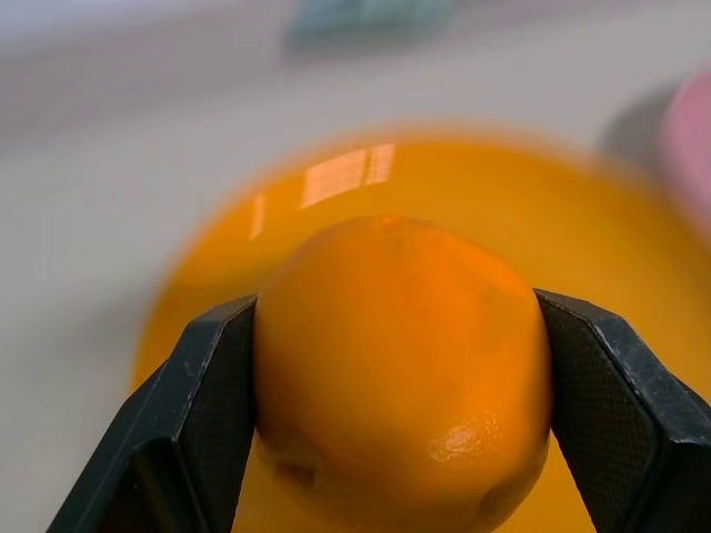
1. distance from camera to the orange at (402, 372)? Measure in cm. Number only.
7
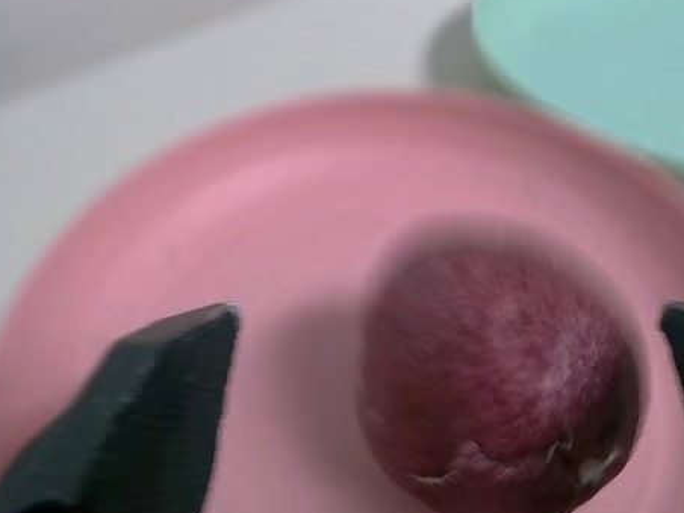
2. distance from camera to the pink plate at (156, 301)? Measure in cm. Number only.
18
